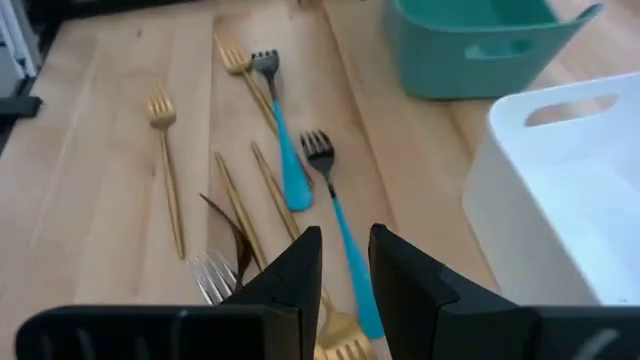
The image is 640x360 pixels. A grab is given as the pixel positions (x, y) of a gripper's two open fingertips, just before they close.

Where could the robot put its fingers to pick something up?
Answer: [[294, 169], [347, 155]]

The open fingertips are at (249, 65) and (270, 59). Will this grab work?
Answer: No

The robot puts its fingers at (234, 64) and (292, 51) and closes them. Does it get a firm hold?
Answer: No

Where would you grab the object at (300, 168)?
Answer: [[259, 104], [292, 101]]

